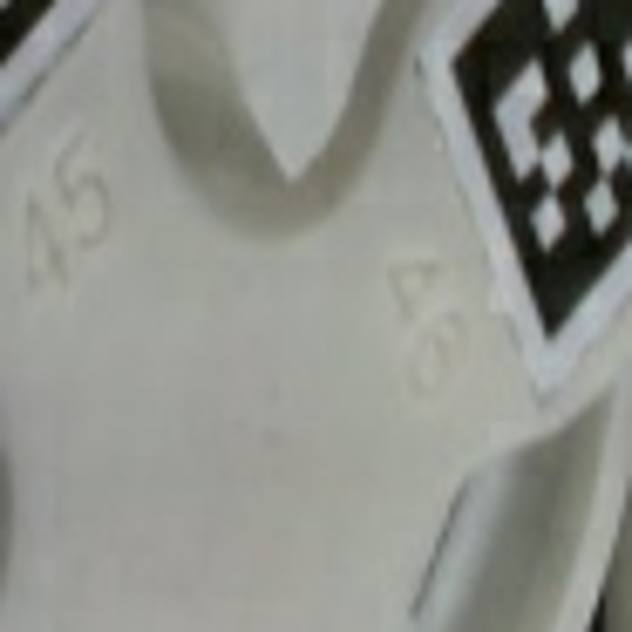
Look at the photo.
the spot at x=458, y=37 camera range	4.2 inches
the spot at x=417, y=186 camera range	4.3 inches
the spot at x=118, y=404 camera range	4.1 inches
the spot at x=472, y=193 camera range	4.3 inches
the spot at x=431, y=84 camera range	4.2 inches
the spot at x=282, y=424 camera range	4.3 inches
